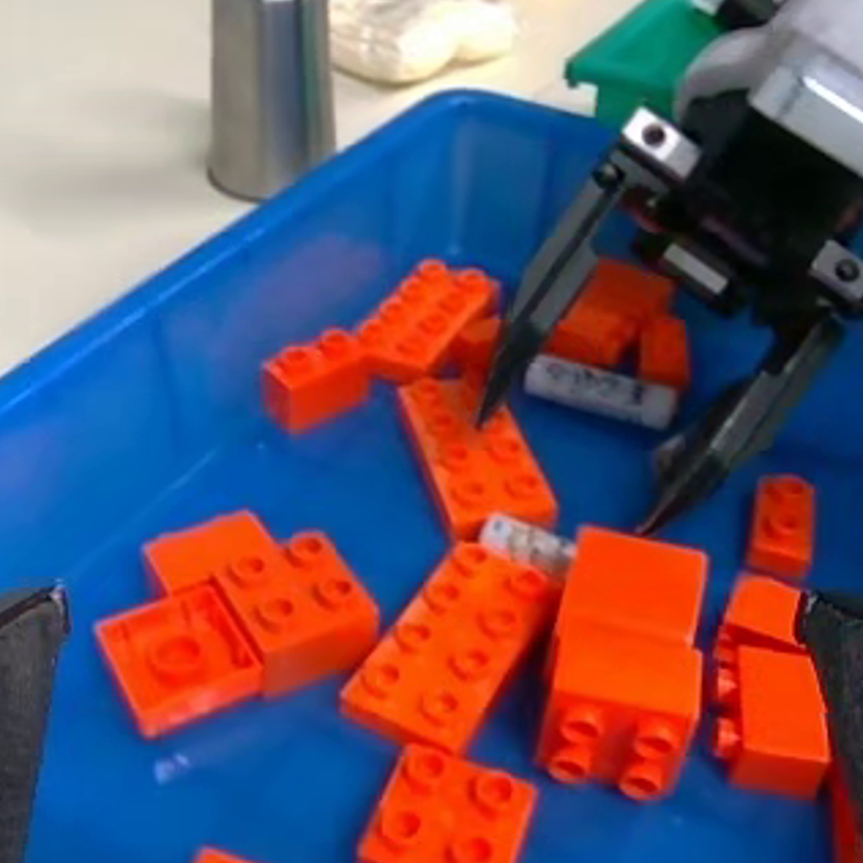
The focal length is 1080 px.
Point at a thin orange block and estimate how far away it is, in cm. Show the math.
Location: (449, 826)
Opposite edges: (377, 805), (516, 856)
Size in the image = sqrt((516 - 377)^2 + (856 - 805)^2) = 148 px
Real size ≈ 3.0 cm
Depth = focal length * real size / size in the image = 1080 * 3.0 / 148 = 21.9 cm
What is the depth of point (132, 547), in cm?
29.2
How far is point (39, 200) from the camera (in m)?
0.456
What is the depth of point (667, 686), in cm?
22.3
